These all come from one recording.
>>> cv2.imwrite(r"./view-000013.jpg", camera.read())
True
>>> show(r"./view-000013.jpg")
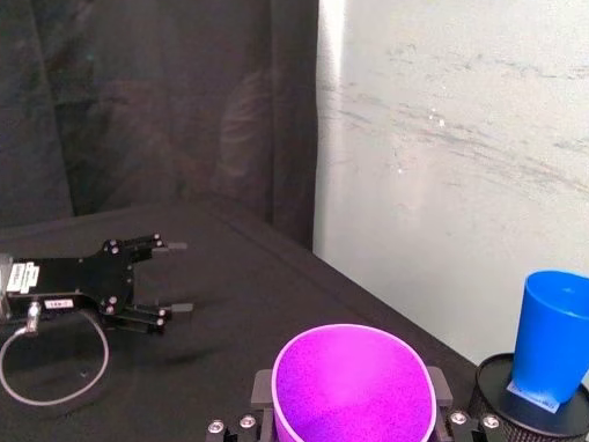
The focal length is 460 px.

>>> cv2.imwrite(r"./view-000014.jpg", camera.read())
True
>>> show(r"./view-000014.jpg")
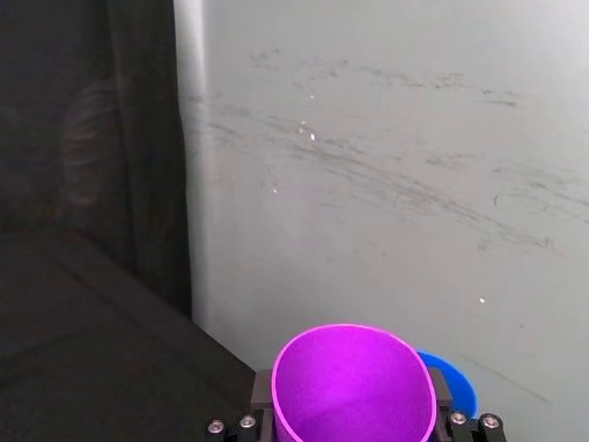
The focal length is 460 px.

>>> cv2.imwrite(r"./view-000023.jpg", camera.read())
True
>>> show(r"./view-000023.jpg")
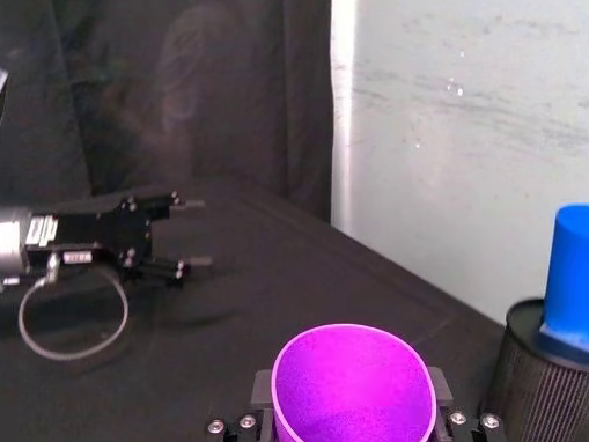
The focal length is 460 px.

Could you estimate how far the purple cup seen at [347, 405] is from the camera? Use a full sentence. The purple cup seen at [347, 405] is at a depth of 166 millimetres.
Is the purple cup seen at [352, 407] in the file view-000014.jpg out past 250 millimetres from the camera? no
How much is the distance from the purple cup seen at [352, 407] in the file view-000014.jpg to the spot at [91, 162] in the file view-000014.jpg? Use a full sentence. distance from the purple cup seen at [352, 407] in the file view-000014.jpg to the spot at [91, 162] in the file view-000014.jpg is roughly 743 millimetres
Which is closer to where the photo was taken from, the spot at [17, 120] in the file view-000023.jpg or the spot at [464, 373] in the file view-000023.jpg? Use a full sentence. Of the spot at [17, 120] in the file view-000023.jpg and the spot at [464, 373] in the file view-000023.jpg, the shallower in depth is the spot at [464, 373] in the file view-000023.jpg.
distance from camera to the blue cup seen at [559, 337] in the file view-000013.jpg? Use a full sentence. The picture puts the blue cup seen at [559, 337] in the file view-000013.jpg at a depth of 286 millimetres.
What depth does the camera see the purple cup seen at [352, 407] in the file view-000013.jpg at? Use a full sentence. The purple cup seen at [352, 407] in the file view-000013.jpg appears at a camera distance of 166 millimetres.
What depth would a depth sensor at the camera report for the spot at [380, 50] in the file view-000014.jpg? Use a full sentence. From the look of it, the spot at [380, 50] in the file view-000014.jpg is 590 millimetres from the camera.
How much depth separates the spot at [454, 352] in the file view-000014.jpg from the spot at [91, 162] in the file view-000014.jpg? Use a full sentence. The spot at [91, 162] in the file view-000014.jpg sits deeper in the scene than the spot at [454, 352] in the file view-000014.jpg, by 190 millimetres.
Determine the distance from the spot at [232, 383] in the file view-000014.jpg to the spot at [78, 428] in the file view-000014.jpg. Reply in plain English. Straight-line distance, the spot at [232, 383] in the file view-000014.jpg to the spot at [78, 428] in the file view-000014.jpg: 141 millimetres.
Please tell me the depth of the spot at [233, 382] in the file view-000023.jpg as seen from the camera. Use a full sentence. The camera is separated from the spot at [233, 382] in the file view-000023.jpg by 397 millimetres.
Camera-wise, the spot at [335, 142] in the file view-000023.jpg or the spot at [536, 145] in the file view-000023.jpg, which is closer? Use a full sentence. Between the spot at [335, 142] in the file view-000023.jpg and the spot at [536, 145] in the file view-000023.jpg, the one more in the foreground is the spot at [536, 145] in the file view-000023.jpg.
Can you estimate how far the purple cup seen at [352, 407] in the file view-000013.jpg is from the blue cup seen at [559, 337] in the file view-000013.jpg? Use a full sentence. The blue cup seen at [559, 337] in the file view-000013.jpg and the purple cup seen at [352, 407] in the file view-000013.jpg sit about 194 millimetres from each other.
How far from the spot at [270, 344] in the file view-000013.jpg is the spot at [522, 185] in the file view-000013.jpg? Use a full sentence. A straight line from the spot at [522, 185] in the file view-000013.jpg to the spot at [270, 344] in the file view-000013.jpg would be 456 millimetres long.
